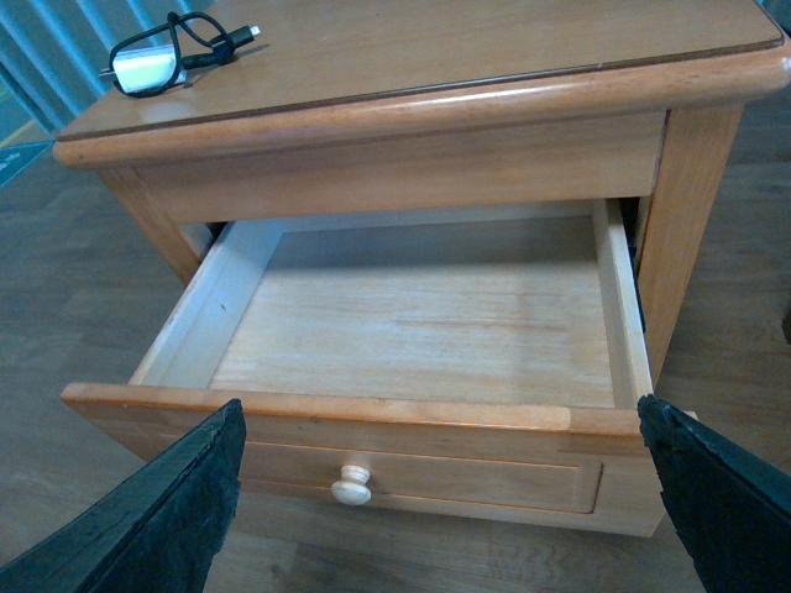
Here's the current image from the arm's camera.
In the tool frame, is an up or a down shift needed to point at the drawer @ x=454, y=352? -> In gripper coordinates, pointing straight at the drawer @ x=454, y=352 requires the gripper to move down.
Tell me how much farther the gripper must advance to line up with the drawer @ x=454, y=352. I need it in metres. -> Approximately 0.255 metres.
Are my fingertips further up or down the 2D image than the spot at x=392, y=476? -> In the 2D image, the fingertips appear further up.
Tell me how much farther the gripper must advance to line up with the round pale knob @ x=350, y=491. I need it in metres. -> Approximately 0.122 metres.
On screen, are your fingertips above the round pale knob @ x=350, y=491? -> Yes.
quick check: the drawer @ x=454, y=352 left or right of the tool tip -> The answer is right.
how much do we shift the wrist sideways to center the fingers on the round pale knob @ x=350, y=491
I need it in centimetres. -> 3.6 centimetres left to line up with the round pale knob @ x=350, y=491.
